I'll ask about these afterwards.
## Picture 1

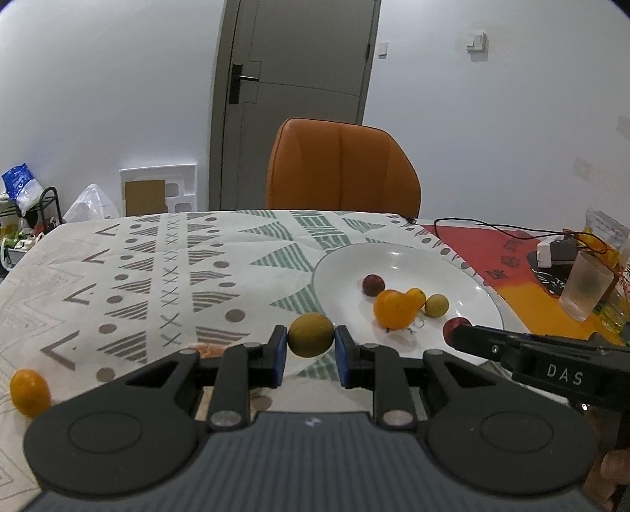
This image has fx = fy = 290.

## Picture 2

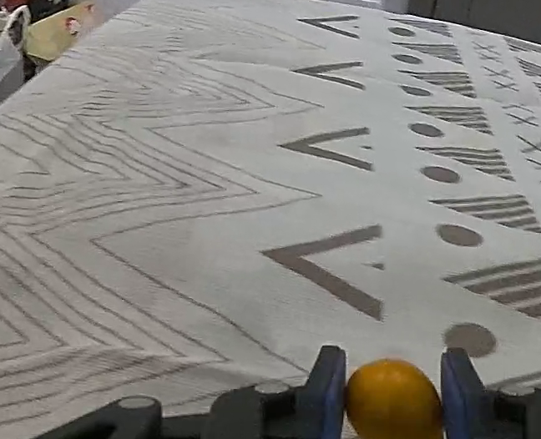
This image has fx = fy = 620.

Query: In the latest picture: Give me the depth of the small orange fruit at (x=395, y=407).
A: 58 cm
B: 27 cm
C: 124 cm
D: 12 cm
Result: D
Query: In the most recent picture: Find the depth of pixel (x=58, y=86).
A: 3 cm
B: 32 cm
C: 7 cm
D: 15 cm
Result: B
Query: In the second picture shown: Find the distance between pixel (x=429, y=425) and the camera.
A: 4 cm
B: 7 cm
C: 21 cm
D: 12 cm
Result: D
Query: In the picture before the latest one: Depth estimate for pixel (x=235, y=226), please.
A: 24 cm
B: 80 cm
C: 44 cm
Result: C
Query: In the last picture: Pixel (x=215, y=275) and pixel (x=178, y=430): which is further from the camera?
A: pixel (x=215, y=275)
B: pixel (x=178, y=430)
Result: A
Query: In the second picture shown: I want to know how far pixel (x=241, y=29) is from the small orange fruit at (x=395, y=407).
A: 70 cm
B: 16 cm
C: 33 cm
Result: C
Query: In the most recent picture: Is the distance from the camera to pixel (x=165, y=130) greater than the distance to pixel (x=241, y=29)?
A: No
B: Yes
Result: A
